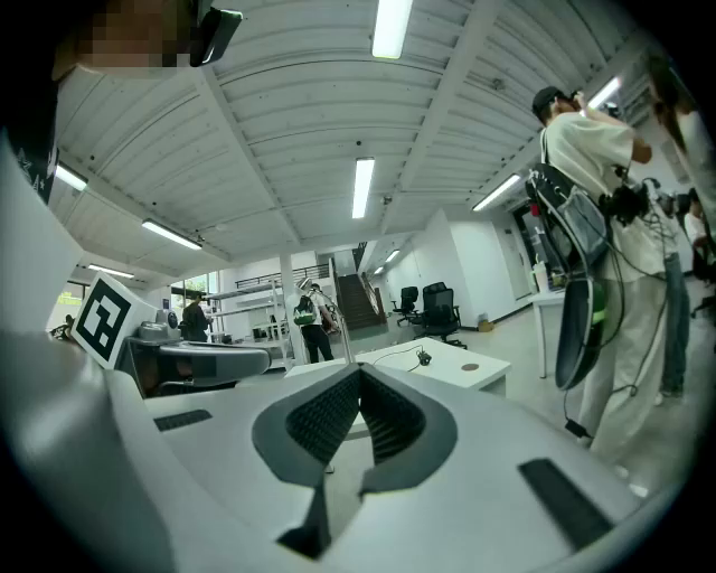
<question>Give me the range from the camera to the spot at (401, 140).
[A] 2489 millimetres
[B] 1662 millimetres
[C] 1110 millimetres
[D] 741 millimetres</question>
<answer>B</answer>
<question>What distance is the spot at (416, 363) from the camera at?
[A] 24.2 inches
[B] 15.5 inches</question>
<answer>A</answer>
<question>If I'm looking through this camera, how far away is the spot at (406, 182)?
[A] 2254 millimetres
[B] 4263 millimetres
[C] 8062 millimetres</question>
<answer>A</answer>
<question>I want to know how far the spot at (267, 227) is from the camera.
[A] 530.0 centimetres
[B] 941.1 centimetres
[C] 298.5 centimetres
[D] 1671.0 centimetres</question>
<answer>C</answer>
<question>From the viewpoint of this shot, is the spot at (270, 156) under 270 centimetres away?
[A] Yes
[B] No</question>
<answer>A</answer>
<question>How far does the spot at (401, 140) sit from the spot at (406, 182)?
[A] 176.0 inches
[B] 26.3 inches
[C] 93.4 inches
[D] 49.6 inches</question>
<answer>B</answer>
